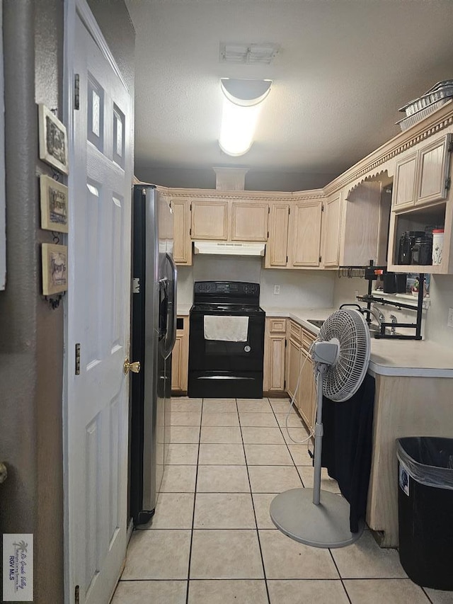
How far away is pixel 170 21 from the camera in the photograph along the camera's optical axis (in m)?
1.76

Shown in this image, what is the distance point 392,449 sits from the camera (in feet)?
6.01

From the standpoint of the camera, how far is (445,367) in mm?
1814

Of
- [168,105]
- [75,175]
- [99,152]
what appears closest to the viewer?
[75,175]

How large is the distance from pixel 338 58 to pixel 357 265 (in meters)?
1.66

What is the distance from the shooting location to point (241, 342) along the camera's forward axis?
3840mm

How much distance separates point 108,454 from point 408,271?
1826mm

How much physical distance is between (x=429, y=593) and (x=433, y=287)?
167cm

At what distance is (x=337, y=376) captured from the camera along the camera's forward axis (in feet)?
6.27

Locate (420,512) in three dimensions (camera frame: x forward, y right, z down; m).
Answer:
(1.59, 0.83, 0.89)

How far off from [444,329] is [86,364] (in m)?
2.14

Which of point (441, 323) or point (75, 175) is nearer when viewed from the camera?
point (75, 175)

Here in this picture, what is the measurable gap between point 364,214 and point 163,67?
6.45ft

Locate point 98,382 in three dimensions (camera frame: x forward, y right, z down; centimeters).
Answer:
(129, -44, 28)

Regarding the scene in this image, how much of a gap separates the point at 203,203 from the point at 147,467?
286cm

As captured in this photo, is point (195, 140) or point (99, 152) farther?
point (195, 140)

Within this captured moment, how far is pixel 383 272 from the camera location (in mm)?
2904

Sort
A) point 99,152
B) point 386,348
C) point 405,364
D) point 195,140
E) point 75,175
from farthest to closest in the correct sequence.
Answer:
point 195,140 > point 386,348 > point 405,364 > point 99,152 > point 75,175

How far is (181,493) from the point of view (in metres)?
2.27

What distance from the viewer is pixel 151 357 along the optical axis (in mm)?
1860

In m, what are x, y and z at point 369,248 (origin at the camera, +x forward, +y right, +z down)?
(3.23, 1.24, -0.46)

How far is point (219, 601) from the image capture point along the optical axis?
1530 millimetres

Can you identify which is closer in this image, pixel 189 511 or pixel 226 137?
pixel 189 511
